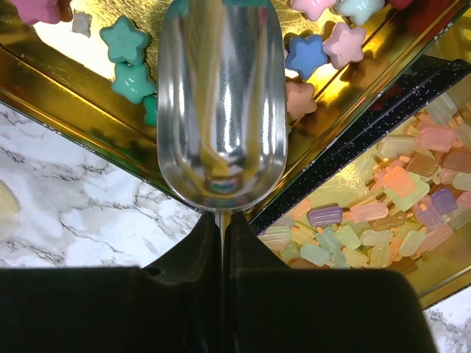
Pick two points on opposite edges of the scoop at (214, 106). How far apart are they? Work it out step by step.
Physical span: about 5.6 cm
Endpoints: (158, 106), (285, 106)
Span in the image = 285 - 158 = 127 px
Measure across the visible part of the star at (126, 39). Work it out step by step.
Physical span: about 2.1 cm
Endpoints: (109, 60), (136, 28)
Span in the image = sqrt((136 - 109)^2 + (60 - 28)^2) = 42 px
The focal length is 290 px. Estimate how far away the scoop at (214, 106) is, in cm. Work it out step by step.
Depth = focal length * physical span / span in the image = 290 * 5.6 / 127 = 12.8 cm
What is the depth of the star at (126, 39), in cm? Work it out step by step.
Depth = focal length * physical span / span in the image = 290 * 2.1 / 42 = 14.5 cm
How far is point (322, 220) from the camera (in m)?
0.23
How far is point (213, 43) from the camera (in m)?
0.12
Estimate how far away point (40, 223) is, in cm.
22.0
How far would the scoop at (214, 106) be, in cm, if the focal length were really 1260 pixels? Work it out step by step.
Depth = focal length * physical span / span in the image = 1260 * 5.6 / 127 = 55.6 cm
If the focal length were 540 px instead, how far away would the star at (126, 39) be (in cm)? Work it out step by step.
Depth = focal length * physical span / span in the image = 540 * 2.1 / 42 = 27.0 cm
